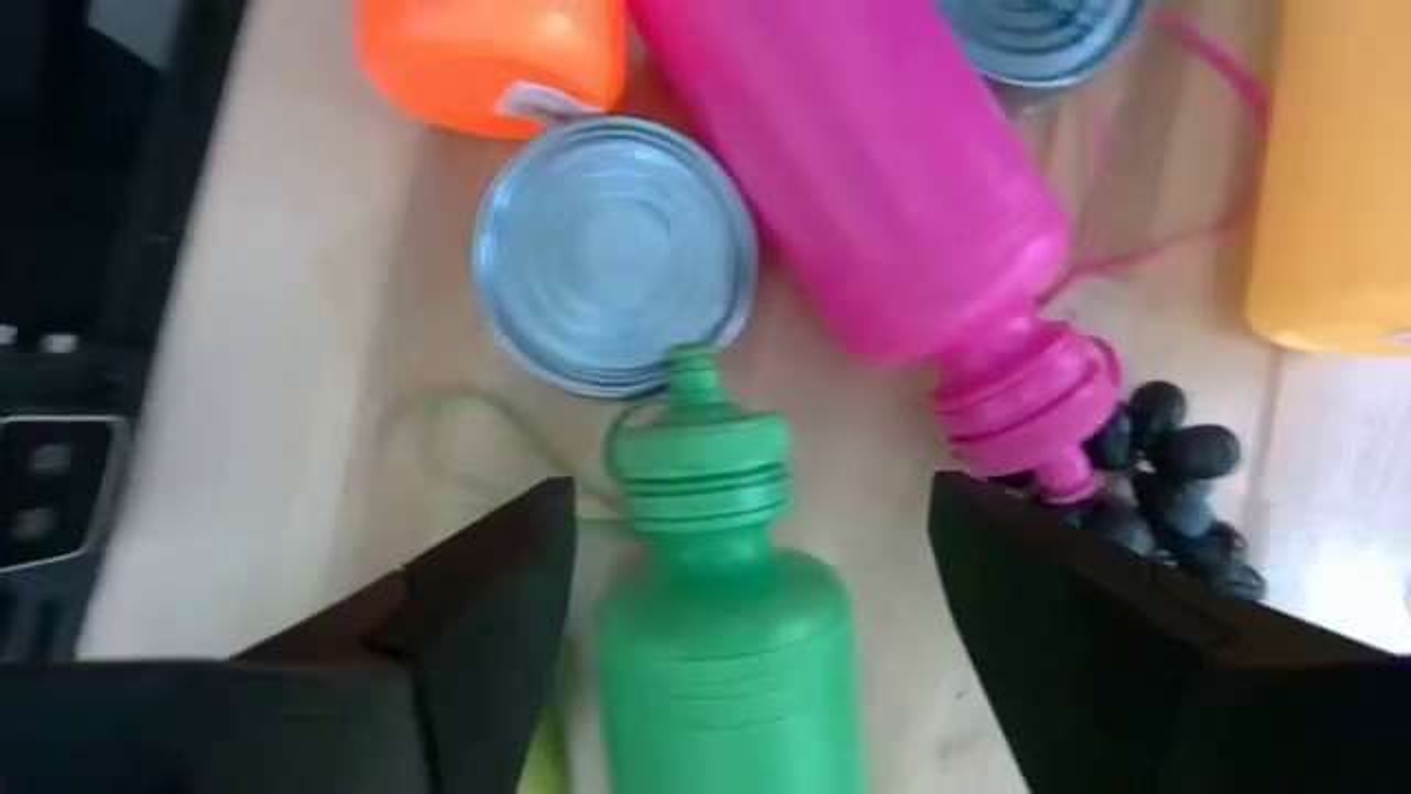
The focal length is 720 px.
From this photo, how wide is the tuna can? Tell me briefly.
Answer: My estimate is 83 millimetres.
Work out how far the green bottle is from the camera's viewpoint. Tell me briefly.
Answer: Around 180 millimetres.
